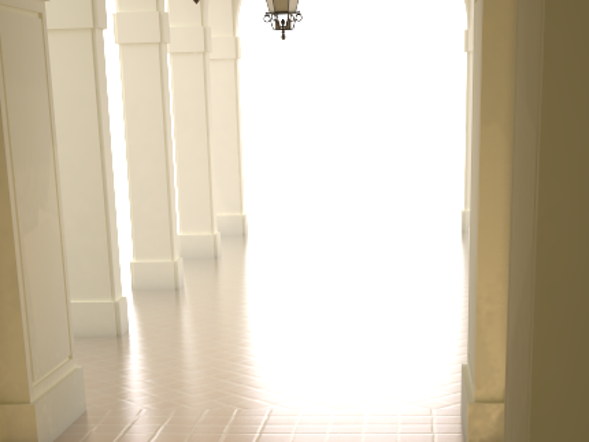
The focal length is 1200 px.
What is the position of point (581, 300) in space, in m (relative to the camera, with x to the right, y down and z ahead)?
(1.13, 0.31, 4.78)

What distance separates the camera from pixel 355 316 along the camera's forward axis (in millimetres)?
15884

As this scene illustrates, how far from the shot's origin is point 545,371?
4816 millimetres

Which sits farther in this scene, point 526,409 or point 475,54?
point 475,54

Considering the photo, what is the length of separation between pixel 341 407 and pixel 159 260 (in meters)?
8.18

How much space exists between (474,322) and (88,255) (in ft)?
21.8

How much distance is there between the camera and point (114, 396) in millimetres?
11739

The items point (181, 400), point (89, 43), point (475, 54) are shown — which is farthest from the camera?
point (89, 43)

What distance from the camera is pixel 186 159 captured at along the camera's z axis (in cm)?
2247

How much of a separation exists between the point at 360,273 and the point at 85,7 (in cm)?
717

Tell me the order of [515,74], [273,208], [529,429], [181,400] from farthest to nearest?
1. [273,208]
2. [181,400]
3. [515,74]
4. [529,429]

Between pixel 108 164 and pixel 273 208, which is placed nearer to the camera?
pixel 108 164

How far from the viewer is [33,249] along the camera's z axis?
10.1m

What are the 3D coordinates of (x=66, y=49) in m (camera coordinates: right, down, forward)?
(-2.64, -1.92, 14.72)

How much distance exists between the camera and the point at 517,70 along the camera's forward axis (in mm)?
5921

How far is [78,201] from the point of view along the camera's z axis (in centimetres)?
1488

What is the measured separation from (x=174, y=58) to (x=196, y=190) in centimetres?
229

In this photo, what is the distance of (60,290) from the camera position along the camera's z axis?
10.8 meters

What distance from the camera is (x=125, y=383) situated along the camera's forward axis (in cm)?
1228

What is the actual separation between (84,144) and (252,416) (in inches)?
206

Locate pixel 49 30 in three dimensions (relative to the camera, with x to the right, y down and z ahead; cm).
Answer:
(-282, -212, 1472)

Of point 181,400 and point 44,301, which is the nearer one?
point 44,301

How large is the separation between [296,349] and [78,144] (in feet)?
11.9
